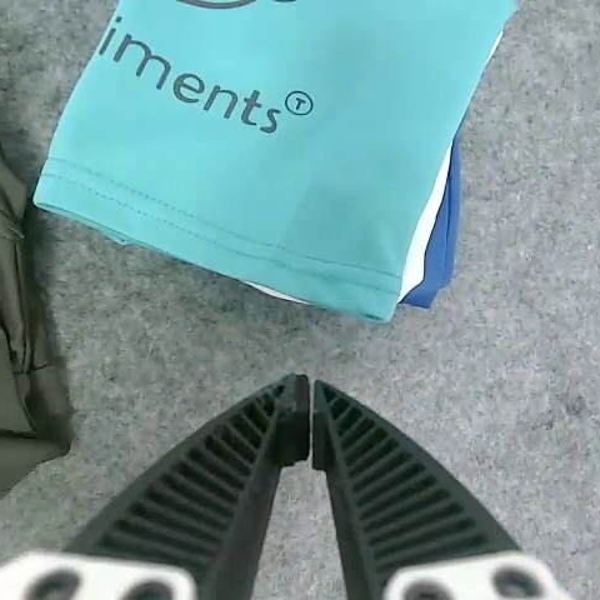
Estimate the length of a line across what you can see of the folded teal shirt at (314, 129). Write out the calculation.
True size ≈ 16.9 cm
Opposite edges: (83, 74), (460, 164)
Apparent size = √((460 - 83)² + (164 - 74)²) = 388 px
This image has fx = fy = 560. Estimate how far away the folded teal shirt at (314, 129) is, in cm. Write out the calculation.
Depth = focal length · true size / apparent size = 560 · 16.9 / 388 = 24.4 cm
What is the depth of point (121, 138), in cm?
21.3
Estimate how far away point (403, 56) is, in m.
0.232
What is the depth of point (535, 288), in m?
0.317
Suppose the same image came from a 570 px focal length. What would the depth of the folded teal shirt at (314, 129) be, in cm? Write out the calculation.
Depth = focal length · true size / apparent size = 570 · 16.9 / 388 = 24.8 cm
